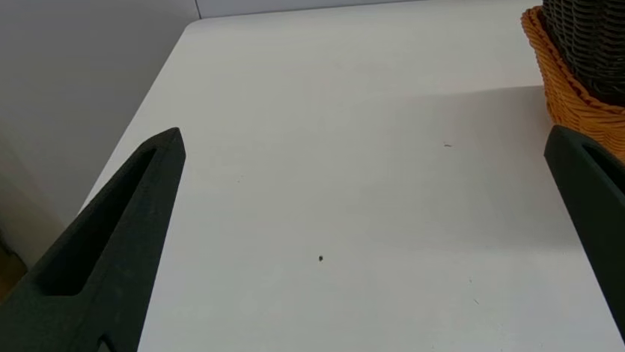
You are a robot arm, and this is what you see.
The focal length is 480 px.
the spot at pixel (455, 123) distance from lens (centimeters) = 47
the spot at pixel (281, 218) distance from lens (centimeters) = 41
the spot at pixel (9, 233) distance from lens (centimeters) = 118
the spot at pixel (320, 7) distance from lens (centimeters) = 72
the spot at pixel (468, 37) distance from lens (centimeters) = 60
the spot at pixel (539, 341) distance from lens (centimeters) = 30
